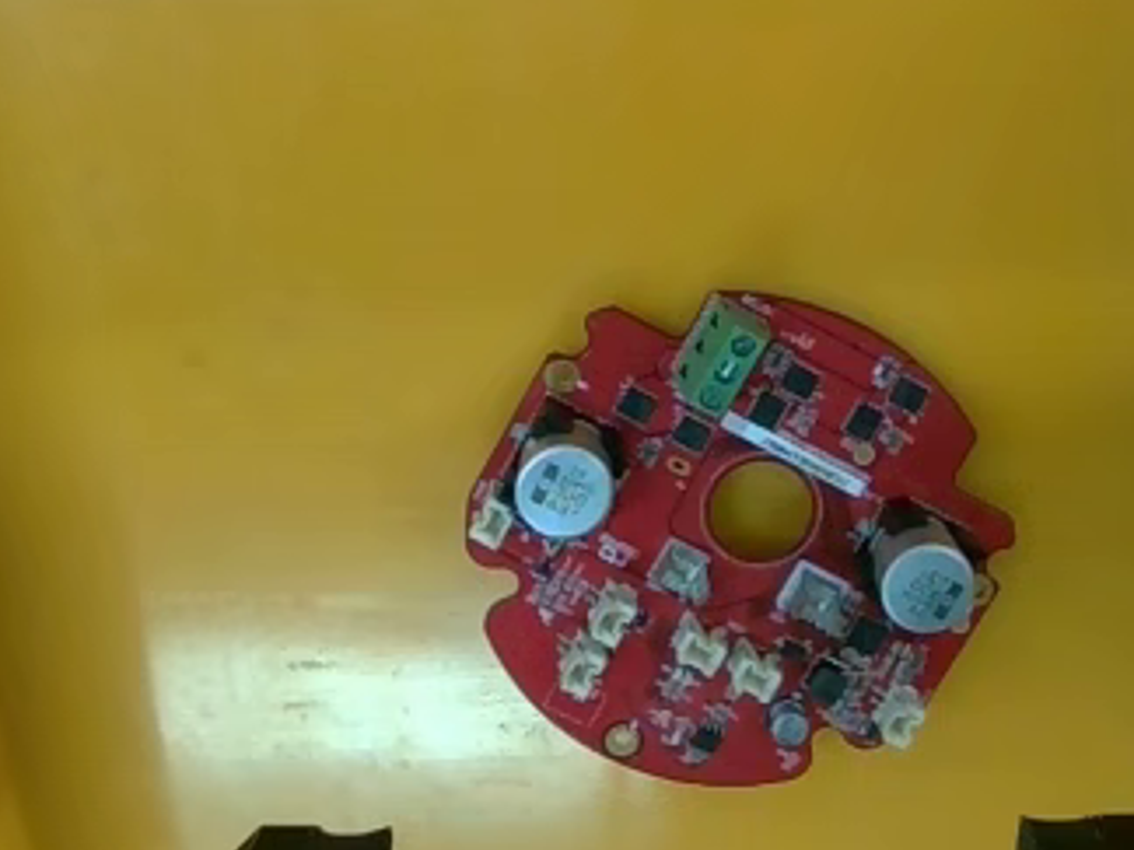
How far into the scene is the board, counting from the camera in inches? Leave out the unit.
Answer:
9.6
Would a 2 in slot accommodate the board widthwise? Reply YES or NO.
Answer:
NO
